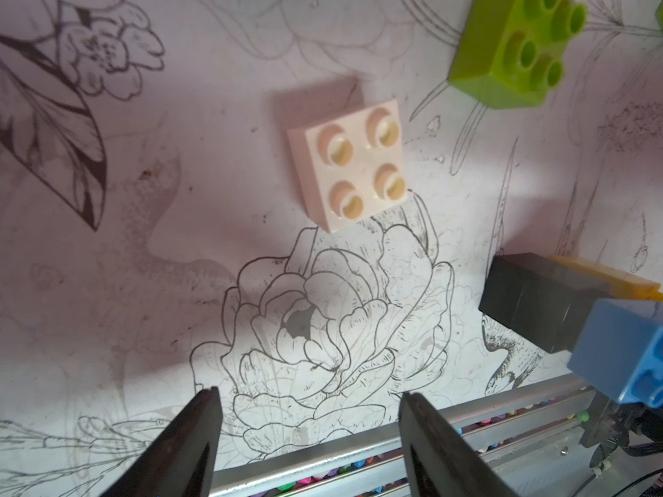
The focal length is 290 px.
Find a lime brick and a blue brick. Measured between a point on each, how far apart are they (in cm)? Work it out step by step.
Lime brick: pixel (519, 31), depth ≈ 9.4 cm
Blue brick: pixel (646, 358), depth ≈ 10.1 cm
Offset across the image ≈ 11.5 cm
Depth offset = 10.1 - 9.4 = 0.7 cm
Distance = √(offset across the image² + depth offset²) = √(11.5² + 0.7²) = 11.5 cm
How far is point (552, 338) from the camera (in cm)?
13.2
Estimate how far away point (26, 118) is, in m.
0.073
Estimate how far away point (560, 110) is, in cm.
14.1
